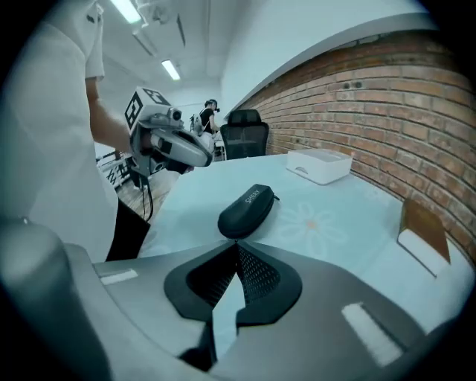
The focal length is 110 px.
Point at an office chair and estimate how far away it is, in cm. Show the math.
Pixel: (244, 132)
Endpoints: (221, 136), (269, 130)
Size in pixels = sqrt((269 - 221)^2 + (136 - 130)^2) = 48 px
True size ≈ 52.0 cm
Distance = focal length * true size / size in pixels = 110 * 52.0 / 48 = 119.2 cm
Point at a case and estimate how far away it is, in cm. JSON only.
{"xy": [248, 211], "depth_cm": 19.2}
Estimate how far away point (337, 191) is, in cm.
30.5
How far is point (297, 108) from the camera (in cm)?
73.0
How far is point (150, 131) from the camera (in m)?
0.142
